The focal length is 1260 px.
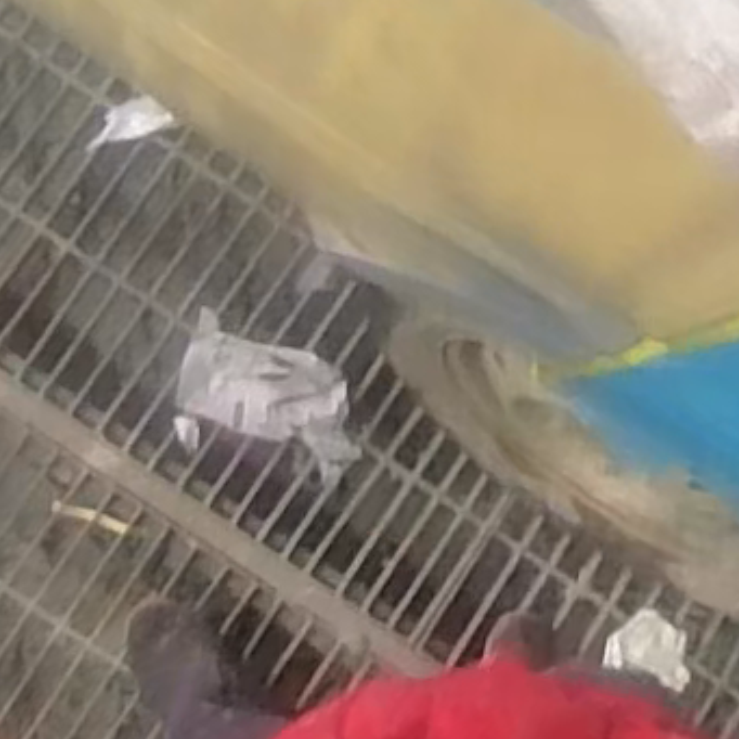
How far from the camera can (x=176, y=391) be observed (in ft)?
4.967

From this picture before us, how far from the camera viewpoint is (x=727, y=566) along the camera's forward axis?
1340mm

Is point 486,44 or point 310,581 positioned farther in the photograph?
point 310,581

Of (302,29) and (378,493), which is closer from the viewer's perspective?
(302,29)

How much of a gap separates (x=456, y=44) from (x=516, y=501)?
0.999 metres

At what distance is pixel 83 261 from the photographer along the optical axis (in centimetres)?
157.0

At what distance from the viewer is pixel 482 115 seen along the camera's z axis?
70.1 cm

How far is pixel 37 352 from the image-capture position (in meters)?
1.523

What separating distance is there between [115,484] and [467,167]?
86.1 centimetres

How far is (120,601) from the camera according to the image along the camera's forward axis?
1.541 meters

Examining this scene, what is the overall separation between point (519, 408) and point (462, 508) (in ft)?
0.888

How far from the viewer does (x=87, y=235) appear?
1.573 metres

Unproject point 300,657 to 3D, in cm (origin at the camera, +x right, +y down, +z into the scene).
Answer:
(-8.6, 35.4, 153.3)

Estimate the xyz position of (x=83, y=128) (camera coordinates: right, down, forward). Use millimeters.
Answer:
(-355, -298, 1541)

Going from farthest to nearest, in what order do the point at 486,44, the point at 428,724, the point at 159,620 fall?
the point at 159,620, the point at 486,44, the point at 428,724

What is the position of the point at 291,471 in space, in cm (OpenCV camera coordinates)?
(-9.7, 12.5, 153.9)

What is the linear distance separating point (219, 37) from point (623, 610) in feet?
3.356

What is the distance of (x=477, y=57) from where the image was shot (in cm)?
64.0

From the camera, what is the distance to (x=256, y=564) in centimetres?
153.8

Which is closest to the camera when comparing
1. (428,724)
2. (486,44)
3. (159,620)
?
(428,724)

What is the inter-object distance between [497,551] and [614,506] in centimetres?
17.5

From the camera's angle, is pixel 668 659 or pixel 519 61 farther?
pixel 668 659

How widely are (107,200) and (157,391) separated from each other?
25.3cm
